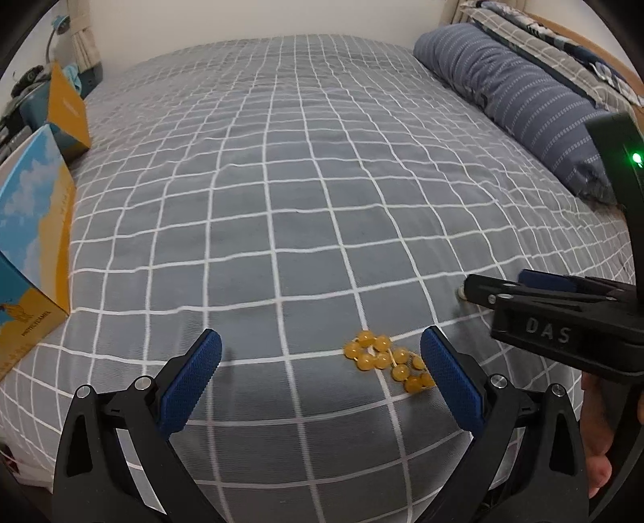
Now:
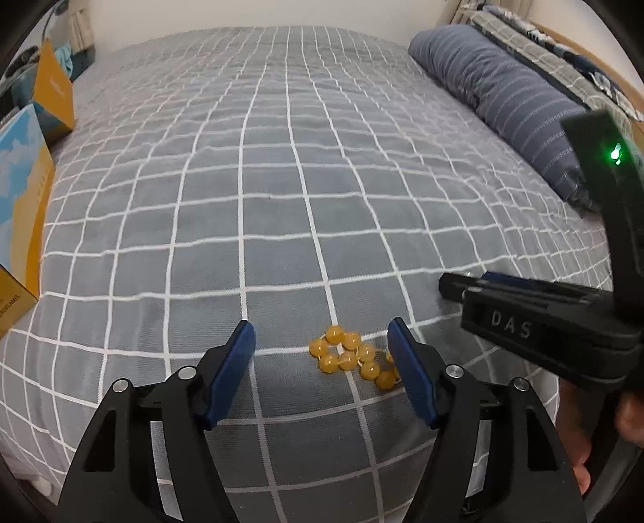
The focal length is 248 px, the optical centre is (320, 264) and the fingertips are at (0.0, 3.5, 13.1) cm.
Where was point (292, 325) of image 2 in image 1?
[326, 330]
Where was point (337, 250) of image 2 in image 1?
[363, 259]
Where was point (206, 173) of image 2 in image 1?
[233, 190]
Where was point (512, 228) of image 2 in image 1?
[526, 228]
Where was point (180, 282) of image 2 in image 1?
[217, 295]
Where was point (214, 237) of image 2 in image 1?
[247, 252]
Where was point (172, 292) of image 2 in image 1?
[210, 305]
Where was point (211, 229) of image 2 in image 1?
[243, 244]
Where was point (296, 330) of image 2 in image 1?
[330, 335]
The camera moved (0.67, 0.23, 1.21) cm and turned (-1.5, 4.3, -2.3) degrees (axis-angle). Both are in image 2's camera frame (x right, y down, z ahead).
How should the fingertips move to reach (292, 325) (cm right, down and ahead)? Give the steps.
Match in image 1: (326, 330)
Lens distortion: too large to triangulate
Estimated depth ≈ 13.0 cm
Right of the camera = (x - centre x) × depth / focal length = (292 - 320) × 13.0 / 248 = -1.5 cm
Down from the camera = (y - centre y) × depth / focal length = (325 - 264) × 13.0 / 248 = 3.2 cm
From the fingertips = (right, down, depth) - fingertips = (-1.5, 3.2, 13.0) - (0.0, 3.5, 13.1) = (-1.5, -0.3, -0.1) cm
Would closing now pinch that exact spot? yes
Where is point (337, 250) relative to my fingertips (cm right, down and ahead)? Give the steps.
Match in image 1: (363, 259)
Lens distortion: small
Without the rotation = (363, 259) rotated by (1.5, -4.3, 2.3) degrees = (344, 254)
Shift in x = 344 - 337 = 7 px, too small to triangulate
Estimated depth ≈ 16.2 cm
Right of the camera = (x - centre x) × depth / focal length = (337 - 320) × 16.2 / 248 = 1.1 cm
Down from the camera = (y - centre y) × depth / focal length = (250 - 264) × 16.2 / 248 = -0.9 cm
From the fingertips = (right, down, depth) - fingertips = (1.1, -0.9, 16.2) - (0.0, 3.5, 13.1) = (1.1, -4.4, 3.1) cm
Would closing now pinch that exact spot? no
